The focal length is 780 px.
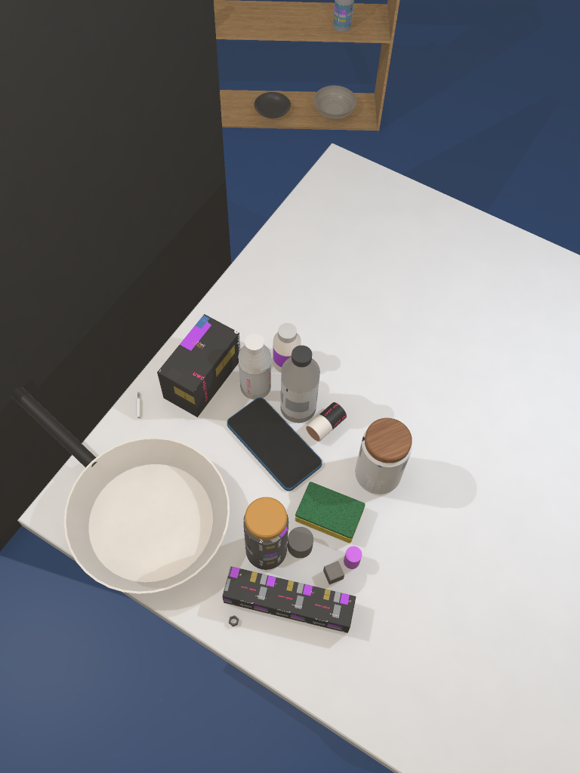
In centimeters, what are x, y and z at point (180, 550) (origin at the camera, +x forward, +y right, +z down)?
(114.8, -16.1, 24.3)

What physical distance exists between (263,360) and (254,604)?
361 millimetres

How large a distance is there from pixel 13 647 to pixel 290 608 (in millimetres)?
891

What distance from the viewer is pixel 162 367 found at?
1.207 m

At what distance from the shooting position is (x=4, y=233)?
1271mm

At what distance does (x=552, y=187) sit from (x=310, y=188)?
3.876ft

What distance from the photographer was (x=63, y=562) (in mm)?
1776

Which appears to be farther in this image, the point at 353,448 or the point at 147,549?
the point at 353,448

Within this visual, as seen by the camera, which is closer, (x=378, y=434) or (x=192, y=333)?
(x=378, y=434)

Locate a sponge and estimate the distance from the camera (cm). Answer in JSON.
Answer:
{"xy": [329, 512], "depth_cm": 115.8}

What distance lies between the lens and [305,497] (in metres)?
1.168

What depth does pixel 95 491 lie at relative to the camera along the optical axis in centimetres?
118.2

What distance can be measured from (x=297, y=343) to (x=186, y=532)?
0.343 m

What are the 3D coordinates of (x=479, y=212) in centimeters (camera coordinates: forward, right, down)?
(149.2, 36.5, -33.4)

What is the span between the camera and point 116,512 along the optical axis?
117.4 cm

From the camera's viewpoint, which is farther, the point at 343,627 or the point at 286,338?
the point at 286,338

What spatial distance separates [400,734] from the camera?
1036 millimetres

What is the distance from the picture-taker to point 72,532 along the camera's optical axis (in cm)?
112.5
